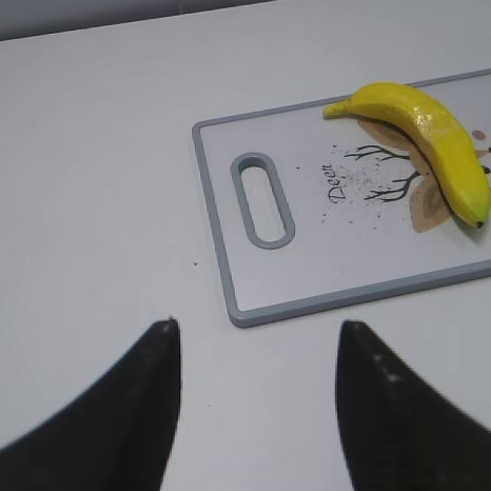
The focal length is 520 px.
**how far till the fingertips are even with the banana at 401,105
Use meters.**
0.374

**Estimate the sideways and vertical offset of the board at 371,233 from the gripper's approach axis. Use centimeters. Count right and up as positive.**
(9.4, -8.1)

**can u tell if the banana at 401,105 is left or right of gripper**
right

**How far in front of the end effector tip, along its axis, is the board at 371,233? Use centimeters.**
28.6

